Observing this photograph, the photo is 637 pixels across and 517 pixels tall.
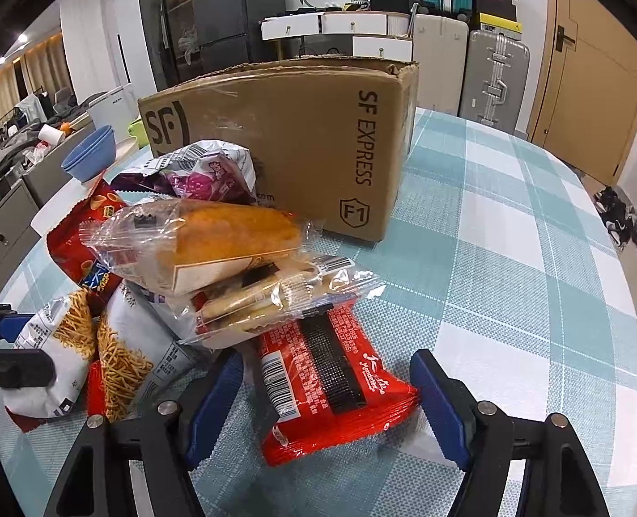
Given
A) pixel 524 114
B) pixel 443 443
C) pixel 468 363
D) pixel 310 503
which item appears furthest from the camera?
pixel 524 114

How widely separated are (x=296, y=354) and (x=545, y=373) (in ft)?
0.53

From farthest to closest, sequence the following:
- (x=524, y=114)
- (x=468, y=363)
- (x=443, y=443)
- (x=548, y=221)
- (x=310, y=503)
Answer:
1. (x=524, y=114)
2. (x=548, y=221)
3. (x=468, y=363)
4. (x=310, y=503)
5. (x=443, y=443)

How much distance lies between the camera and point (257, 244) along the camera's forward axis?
0.14 meters

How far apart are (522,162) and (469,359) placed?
0.36 meters

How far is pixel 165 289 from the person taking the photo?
0.325 ft

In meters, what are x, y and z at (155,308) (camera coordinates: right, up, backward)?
(-0.081, -0.023, -0.118)

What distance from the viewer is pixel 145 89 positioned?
8.525 ft

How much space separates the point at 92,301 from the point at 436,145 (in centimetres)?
41.2

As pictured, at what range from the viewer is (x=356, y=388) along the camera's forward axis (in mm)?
107

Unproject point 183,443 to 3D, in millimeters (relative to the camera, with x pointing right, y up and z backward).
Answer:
(-38, -49, -56)

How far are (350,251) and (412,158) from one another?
0.590 feet

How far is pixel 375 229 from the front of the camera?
0.19 metres

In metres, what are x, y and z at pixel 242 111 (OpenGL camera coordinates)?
(-0.051, 0.100, -0.161)

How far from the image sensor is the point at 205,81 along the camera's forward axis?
0.16 m

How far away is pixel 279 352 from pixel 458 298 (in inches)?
4.92

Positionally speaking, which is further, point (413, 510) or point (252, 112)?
point (252, 112)

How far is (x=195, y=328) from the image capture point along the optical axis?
0.365ft

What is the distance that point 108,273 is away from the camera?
0.13m

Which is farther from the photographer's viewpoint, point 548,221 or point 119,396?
point 548,221

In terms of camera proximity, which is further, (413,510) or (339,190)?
(339,190)

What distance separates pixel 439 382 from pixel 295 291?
6.8 centimetres

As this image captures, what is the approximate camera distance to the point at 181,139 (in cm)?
20.1
